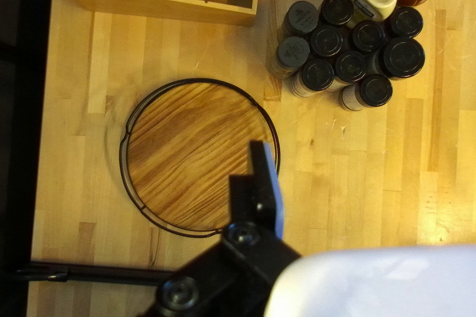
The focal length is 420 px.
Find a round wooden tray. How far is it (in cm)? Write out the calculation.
Position in the image: (193, 124)
Endpoints: (140, 210), (247, 94)
Size in pixels = √((247 − 140)² + (210 − 94)²) = 158 px
True size ≈ 24.5 cm
Distance = focal length × true size ÷ size in pixels = 420 × 24.5 ÷ 158 = 65.1 cm
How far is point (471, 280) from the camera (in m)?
0.074
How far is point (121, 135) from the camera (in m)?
0.675
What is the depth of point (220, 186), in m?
0.644
